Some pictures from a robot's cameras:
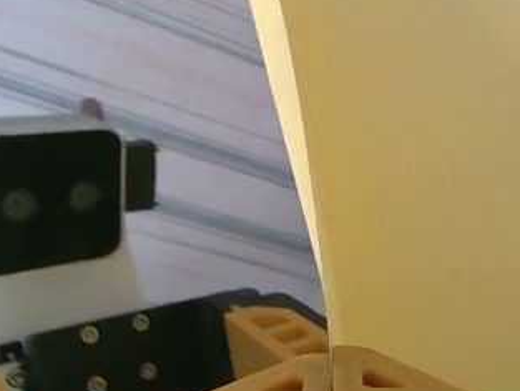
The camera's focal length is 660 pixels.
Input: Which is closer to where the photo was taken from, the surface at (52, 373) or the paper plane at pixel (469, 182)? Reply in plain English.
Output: Between the surface at (52, 373) and the paper plane at pixel (469, 182), the lens is nearest to the paper plane at pixel (469, 182).
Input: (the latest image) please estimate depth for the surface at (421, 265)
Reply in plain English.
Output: From the lens, the surface at (421, 265) is about 122 millimetres away.
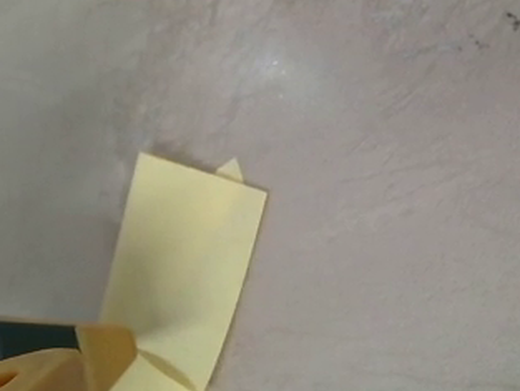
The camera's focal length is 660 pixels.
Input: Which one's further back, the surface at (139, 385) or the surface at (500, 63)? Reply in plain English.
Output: Of the surface at (139, 385) and the surface at (500, 63), the one sitting further away is the surface at (139, 385).
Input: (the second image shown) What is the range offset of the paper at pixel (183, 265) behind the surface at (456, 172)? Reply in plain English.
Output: The depth gap between the surface at (456, 172) and the farther paper at pixel (183, 265) is 100 millimetres.
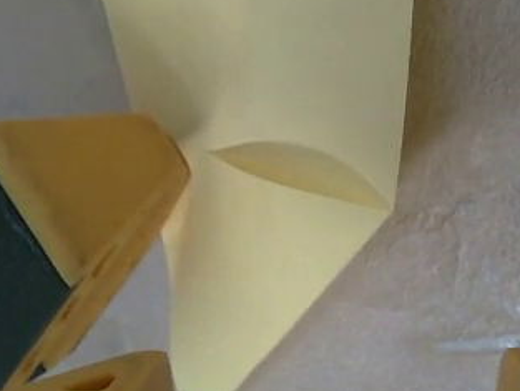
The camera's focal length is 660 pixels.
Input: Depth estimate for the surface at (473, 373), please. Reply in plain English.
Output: In this image, the depth of the surface at (473, 373) is roughly 126 millimetres.
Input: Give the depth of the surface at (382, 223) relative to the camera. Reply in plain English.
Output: The range from the camera to the surface at (382, 223) is 129 millimetres.
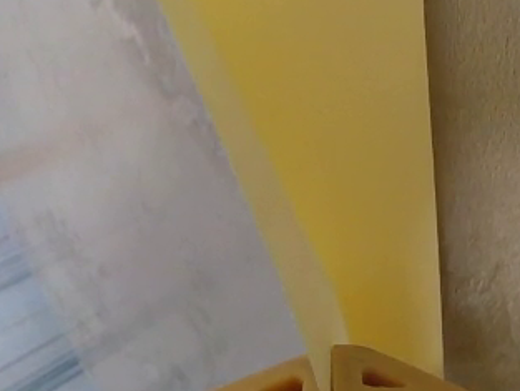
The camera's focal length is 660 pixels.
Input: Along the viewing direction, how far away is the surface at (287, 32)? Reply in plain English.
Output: The range from the camera to the surface at (287, 32) is 145 millimetres.
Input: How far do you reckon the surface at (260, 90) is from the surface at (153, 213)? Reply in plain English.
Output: As the crow flies, the surface at (260, 90) to the surface at (153, 213) is 152 millimetres.
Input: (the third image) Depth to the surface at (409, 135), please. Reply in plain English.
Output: The distance between the camera and the surface at (409, 135) comes out to 116 millimetres.
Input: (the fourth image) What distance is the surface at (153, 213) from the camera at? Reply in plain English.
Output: The surface at (153, 213) appears at a camera distance of 300 millimetres.
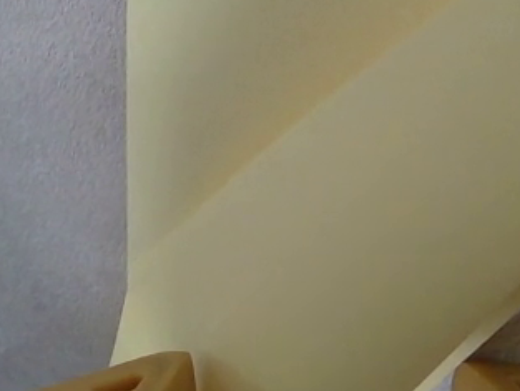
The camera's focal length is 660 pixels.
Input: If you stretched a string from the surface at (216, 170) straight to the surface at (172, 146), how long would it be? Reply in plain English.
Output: A string stretched from the surface at (216, 170) to the surface at (172, 146) would measure 9 millimetres.
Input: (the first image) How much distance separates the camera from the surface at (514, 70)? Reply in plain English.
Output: The camera sees the surface at (514, 70) at a depth of 115 millimetres.
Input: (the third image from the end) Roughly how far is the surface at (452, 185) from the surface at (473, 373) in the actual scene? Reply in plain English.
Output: A straight line from the surface at (452, 185) to the surface at (473, 373) would be 39 millimetres long.
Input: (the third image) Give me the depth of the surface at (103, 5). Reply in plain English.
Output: The surface at (103, 5) lies at roughly 176 millimetres from the camera.
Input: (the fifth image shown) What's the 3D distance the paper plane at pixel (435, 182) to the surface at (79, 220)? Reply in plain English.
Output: The 3D distance between the paper plane at pixel (435, 182) and the surface at (79, 220) comes to 72 millimetres.
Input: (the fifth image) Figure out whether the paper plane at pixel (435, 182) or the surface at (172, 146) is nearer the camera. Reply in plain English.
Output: When the surface at (172, 146) and the paper plane at pixel (435, 182) are compared by distance to the camera, the closer is the paper plane at pixel (435, 182).
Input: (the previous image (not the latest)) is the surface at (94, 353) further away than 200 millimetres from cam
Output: yes
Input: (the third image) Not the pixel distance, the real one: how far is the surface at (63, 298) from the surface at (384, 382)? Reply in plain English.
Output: The Euclidean distance from the surface at (63, 298) to the surface at (384, 382) measures 70 millimetres.
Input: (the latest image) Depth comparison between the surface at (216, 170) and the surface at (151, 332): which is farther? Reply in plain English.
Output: Of the surface at (216, 170) and the surface at (151, 332), the more distant from the viewpoint is the surface at (151, 332).
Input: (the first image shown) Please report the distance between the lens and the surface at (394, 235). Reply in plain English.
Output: From where the picture was taken, the surface at (394, 235) is about 120 millimetres away.
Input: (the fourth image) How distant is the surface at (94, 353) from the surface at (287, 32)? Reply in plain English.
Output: distance from the surface at (287, 32) to the surface at (94, 353) is roughly 498 millimetres
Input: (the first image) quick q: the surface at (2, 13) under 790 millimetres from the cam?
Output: yes
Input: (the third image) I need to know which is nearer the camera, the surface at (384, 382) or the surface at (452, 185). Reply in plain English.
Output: Measured from the camera, the closer of the surface at (384, 382) and the surface at (452, 185) is the surface at (452, 185).
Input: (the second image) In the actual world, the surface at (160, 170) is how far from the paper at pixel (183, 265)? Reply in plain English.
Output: From the surface at (160, 170) to the paper at pixel (183, 265) it is 59 millimetres.
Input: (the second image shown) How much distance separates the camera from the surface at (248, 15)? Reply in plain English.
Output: The scene depth at the surface at (248, 15) is 352 millimetres.
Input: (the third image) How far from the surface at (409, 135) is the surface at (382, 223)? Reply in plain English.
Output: The distance from the surface at (382, 223) to the surface at (409, 135) is 21 millimetres.
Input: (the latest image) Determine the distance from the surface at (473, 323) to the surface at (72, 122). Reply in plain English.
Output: The actual distance between the surface at (473, 323) and the surface at (72, 122) is close to 71 millimetres.
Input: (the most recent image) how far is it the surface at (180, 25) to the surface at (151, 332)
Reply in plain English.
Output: A straight line from the surface at (180, 25) to the surface at (151, 332) would be 56 millimetres long.
